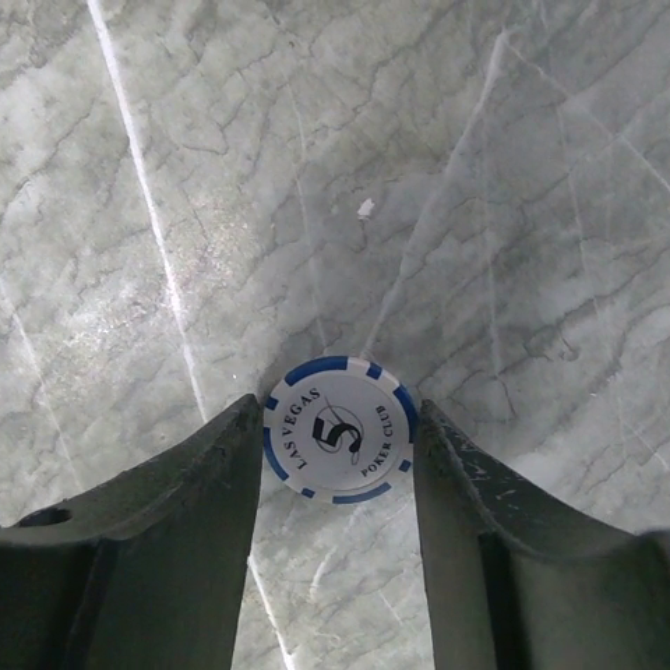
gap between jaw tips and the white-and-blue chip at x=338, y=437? 0.7 centimeters
